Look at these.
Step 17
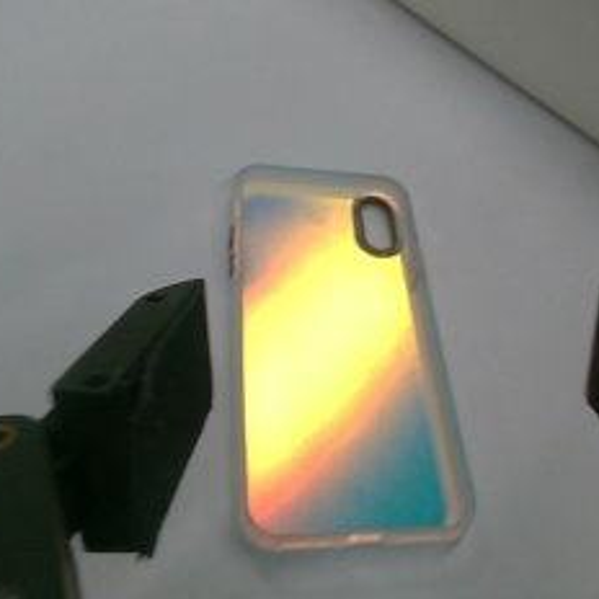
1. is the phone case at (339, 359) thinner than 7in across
Yes.
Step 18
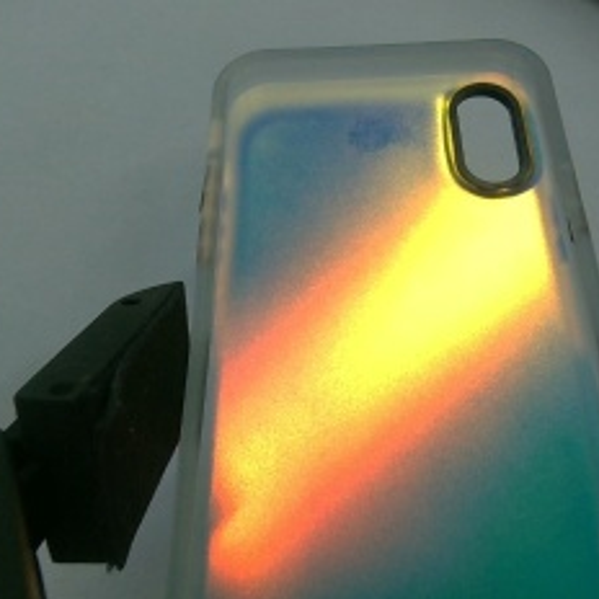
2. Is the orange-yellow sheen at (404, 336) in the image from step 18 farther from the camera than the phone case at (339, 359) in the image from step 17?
No.
